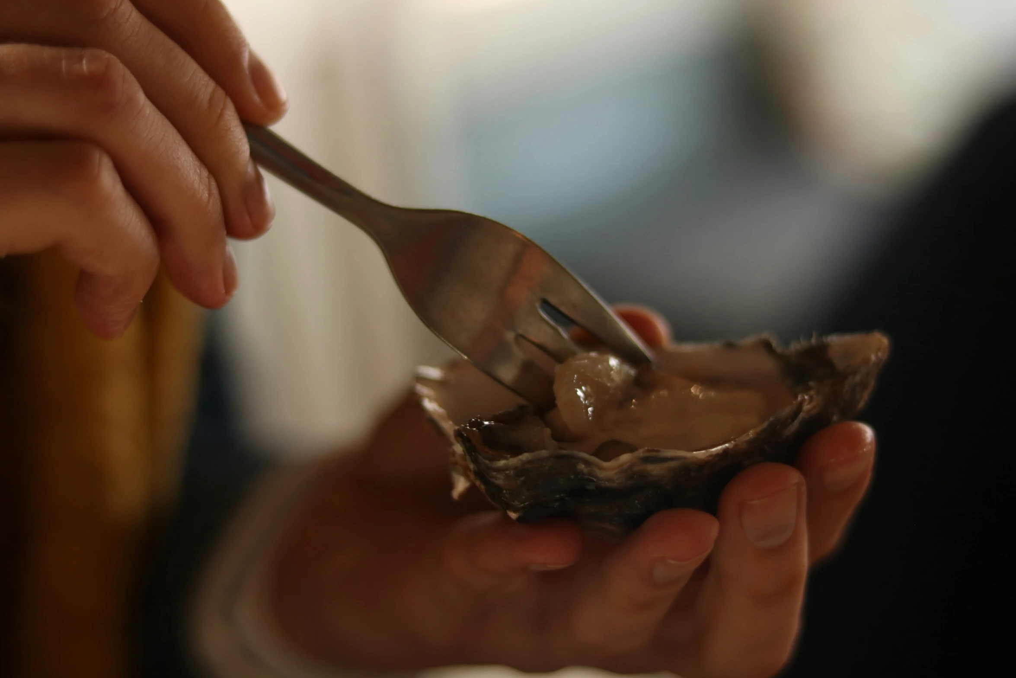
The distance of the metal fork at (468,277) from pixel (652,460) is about 0.05 m.
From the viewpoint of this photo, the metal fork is 0.18 m away.
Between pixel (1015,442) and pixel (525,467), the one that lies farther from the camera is pixel (1015,442).
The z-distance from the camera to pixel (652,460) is 0.16 m.
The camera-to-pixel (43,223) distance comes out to 0.15 m.
